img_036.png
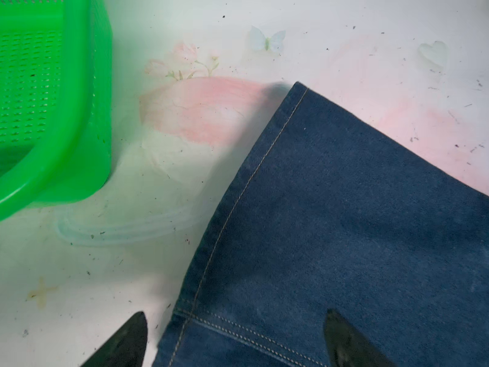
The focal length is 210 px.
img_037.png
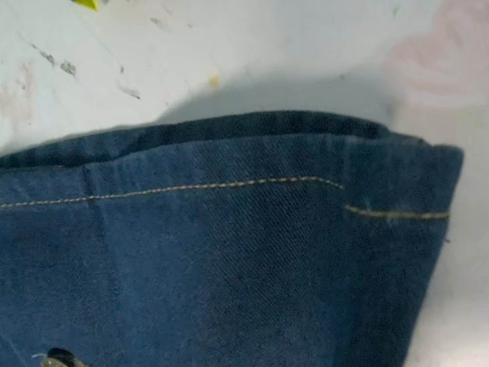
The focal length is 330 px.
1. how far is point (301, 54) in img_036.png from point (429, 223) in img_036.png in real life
Roughly 19.9 cm in a straight line.
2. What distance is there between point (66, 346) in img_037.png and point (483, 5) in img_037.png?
About 20.3 cm.
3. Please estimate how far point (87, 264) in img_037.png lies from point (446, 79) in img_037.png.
Close to 15.4 cm.
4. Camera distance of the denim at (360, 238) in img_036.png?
I'd say 16.9 cm.
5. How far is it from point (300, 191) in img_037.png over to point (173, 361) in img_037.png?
It comes to 8.1 cm.
